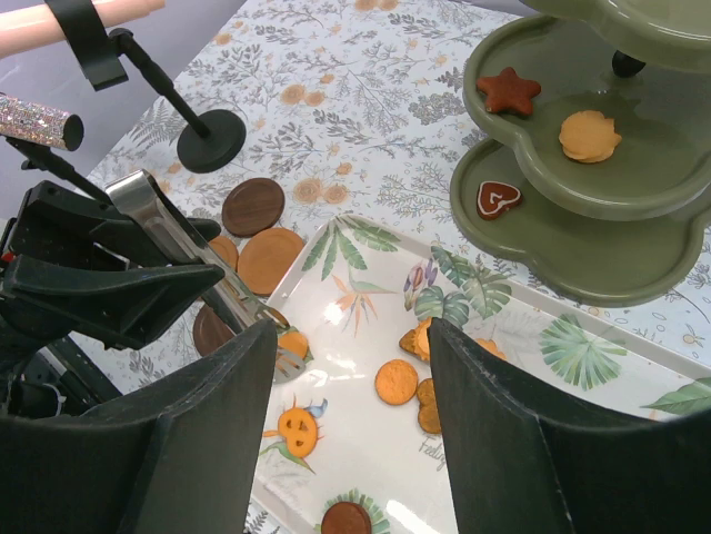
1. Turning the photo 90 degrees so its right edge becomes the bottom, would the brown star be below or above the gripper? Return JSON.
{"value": "below"}
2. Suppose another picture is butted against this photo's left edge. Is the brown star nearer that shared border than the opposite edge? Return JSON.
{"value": "no"}
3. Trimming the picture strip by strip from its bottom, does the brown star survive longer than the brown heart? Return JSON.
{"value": "yes"}
